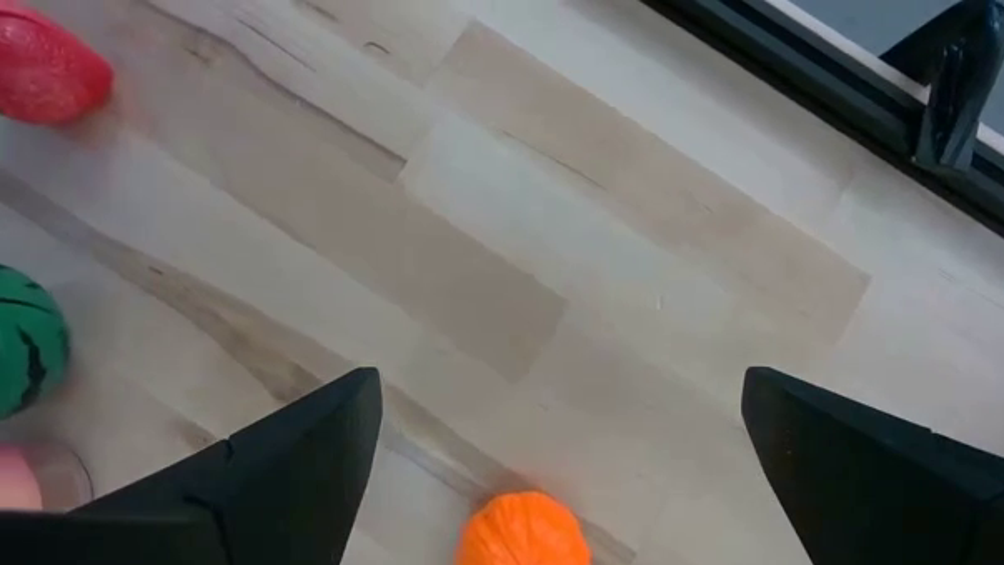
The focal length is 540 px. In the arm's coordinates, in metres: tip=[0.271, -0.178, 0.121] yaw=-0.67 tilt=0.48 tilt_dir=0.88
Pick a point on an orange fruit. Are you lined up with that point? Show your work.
Orange fruit: at (525, 545)
Where the gripper would land: (549, 376)
Gap right in the picture ≈ -0.010 m
Gap up in the picture ≈ -0.061 m
Picture right, in the arm's axes = (cos(yaw), sin(yaw)) = (cos(-0.67), sin(-0.67)) = (0.784, -0.621)
Picture up, in the arm's axes = (-sin(yaw), cos(yaw)) = (0.621, 0.784)
Move = gap right * picture right + gap up * picture up = -0.010 * (0.784, -0.621) + (-0.061) * (0.621, 0.784) = (-0.046, -0.042) m
Goal = tip + move = (0.271, -0.178) + (-0.046, -0.042) = (0.225, -0.220) m
Length of the move = sqrt((-0.046)^2 + (-0.042)^2) = 0.062 m
Lined up (within 0.02 m)? 0.062 >= 0.02, so no
